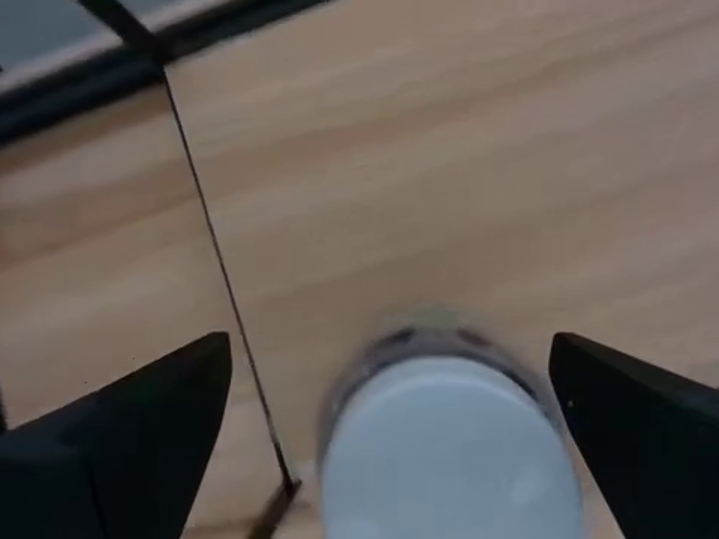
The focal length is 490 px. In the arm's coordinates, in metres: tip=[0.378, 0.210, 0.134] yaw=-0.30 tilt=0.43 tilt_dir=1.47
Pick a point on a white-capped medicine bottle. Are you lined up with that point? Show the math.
White-capped medicine bottle: at (448, 440)
Going straight down, the gripper lands at: (398, 358)
Gap right in the picture ≈ 0.009 m
Gap up in the picture ≈ -0.013 m
Picture right, in the arm's axes = (cos(yaw), sin(yaw)) = (cos(-0.30), sin(-0.30)) = (0.955, -0.296)
Picture up, in the arm's axes = (-sin(yaw), cos(yaw)) = (0.296, 0.955)
Move = gap right · picture right + gap up · picture up = 0.009 · (0.955, -0.296) + (-0.013) · (0.296, 0.955) = (0.005, -0.015) m
Goal = tip + move = (0.378, 0.210) + (0.005, -0.015) = (0.383, 0.195) m
Length of the move = √(0.005² + (-0.015)²) = 0.016 m
Lined up (within 0.02 m)? 0.016 < 0.02, so yes
